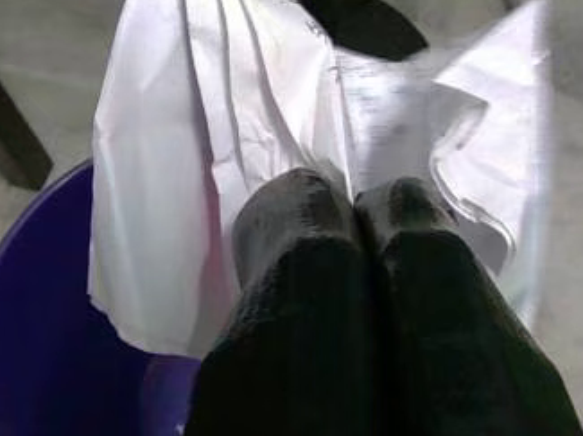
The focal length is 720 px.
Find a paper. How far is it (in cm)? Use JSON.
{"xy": [228, 90], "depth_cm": 12.1}
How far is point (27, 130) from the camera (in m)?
0.718
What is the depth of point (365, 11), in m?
0.853
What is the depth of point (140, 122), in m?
0.126
